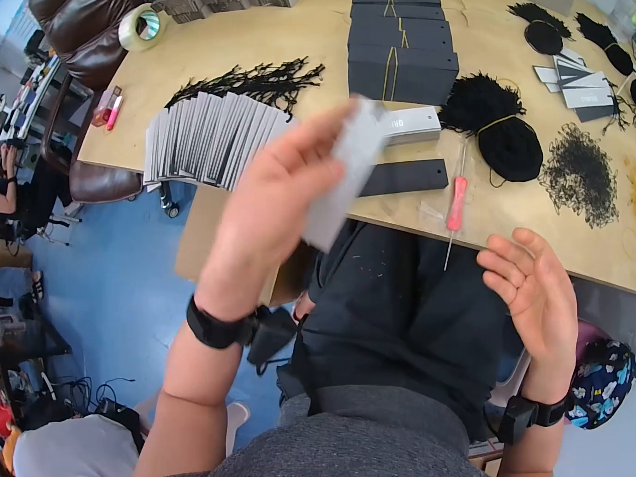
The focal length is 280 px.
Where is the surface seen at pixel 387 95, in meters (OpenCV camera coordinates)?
(0.083, -0.181, 0.317)

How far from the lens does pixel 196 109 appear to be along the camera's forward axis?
36.1 centimetres

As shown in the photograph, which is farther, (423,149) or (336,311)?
(336,311)

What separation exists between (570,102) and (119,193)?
1.244 m

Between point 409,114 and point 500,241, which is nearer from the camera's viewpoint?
point 500,241

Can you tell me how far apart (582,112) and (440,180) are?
0.303 meters

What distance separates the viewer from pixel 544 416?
195 millimetres

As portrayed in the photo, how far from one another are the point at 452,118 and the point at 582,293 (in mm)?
893

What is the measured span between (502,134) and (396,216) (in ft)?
0.534

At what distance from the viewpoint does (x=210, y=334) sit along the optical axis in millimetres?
217

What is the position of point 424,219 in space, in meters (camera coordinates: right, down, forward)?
(0.118, -0.021, 0.299)

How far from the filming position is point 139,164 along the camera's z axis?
403 millimetres

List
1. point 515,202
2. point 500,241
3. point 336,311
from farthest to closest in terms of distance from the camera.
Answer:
point 336,311 > point 515,202 > point 500,241

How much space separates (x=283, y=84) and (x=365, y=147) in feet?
0.748

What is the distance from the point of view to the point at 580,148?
10.30 inches

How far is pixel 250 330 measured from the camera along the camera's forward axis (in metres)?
0.238

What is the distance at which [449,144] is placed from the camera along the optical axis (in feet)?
1.006

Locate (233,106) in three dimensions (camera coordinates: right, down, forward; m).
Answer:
(-0.121, -0.179, 0.347)

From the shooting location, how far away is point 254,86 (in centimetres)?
37.0

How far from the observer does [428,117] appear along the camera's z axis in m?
0.287

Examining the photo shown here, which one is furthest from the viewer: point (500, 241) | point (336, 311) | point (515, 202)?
point (336, 311)

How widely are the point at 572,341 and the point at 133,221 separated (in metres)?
1.552
